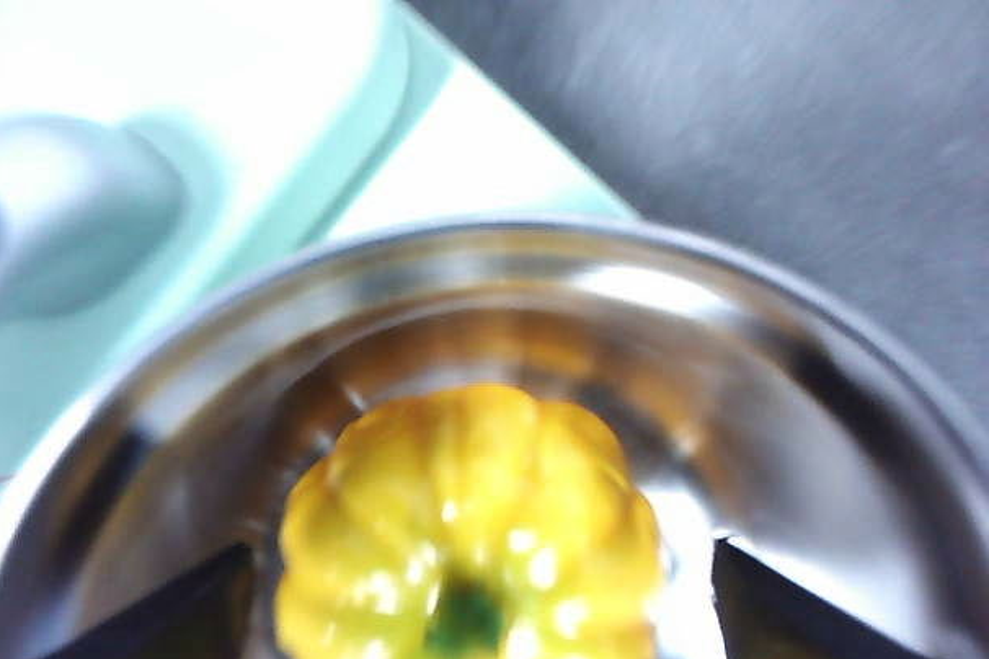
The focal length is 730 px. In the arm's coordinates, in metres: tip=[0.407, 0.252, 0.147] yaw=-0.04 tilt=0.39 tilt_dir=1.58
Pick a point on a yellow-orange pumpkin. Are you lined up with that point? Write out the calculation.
Yellow-orange pumpkin: pixel (467, 571)
Where the gripper would land: (485, 558)
Error right in the image ≈ -0.003 m
Error up in the image ≈ -0.002 m
Image right, in the arm's axes = (cos(yaw), sin(yaw)) = (cos(-0.04), sin(-0.04)) = (0.999, -0.040)
Image up, in the arm's axes = (-sin(yaw), cos(yaw)) = (0.040, 0.999)
Move = error right × image right + error up × image up = -0.003 × (0.999, -0.040) + (-0.002) × (0.040, 0.999) = (-0.003, -0.002) m
New position = tip + move = (0.407, 0.252) + (-0.003, -0.002) = (0.404, 0.250) m
Distance to move = √((-0.003)² + (-0.002)²) = 0.004 m
Lined up (within 0.02 m)? 0.004 < 0.02, so yes
